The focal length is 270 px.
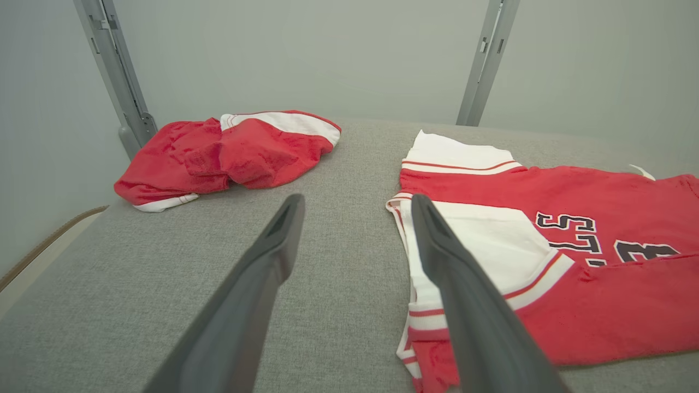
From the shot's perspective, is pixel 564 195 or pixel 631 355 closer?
pixel 631 355

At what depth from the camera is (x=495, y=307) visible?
0.061m

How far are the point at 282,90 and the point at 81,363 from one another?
73.3cm

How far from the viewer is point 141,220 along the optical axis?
267 mm

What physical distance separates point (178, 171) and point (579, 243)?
0.432m

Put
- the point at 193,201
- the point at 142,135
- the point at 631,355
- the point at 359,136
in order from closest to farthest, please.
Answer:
the point at 631,355 → the point at 193,201 → the point at 359,136 → the point at 142,135

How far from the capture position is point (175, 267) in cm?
22.4

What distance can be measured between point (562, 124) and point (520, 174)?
681 mm

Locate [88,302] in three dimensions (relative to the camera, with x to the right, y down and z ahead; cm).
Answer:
(-20.5, 9.1, 19.8)

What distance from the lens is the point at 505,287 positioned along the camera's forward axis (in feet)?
0.649

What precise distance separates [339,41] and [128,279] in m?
0.694

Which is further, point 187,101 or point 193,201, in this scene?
point 187,101

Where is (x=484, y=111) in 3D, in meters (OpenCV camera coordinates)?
(0.411, -0.234, 0.804)

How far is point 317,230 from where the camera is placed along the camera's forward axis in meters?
0.258

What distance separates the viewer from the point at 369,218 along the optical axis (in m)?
0.273

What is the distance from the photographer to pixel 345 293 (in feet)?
0.696

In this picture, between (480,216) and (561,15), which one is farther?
(561,15)

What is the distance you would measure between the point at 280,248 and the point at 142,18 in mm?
909

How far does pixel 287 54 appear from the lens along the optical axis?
2.366 feet

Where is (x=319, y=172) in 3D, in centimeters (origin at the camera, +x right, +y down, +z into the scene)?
(-3.7, -1.9, 33.5)

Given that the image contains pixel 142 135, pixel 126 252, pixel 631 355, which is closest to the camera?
pixel 631 355

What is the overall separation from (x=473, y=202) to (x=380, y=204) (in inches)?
4.00

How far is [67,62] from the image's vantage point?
52.5cm
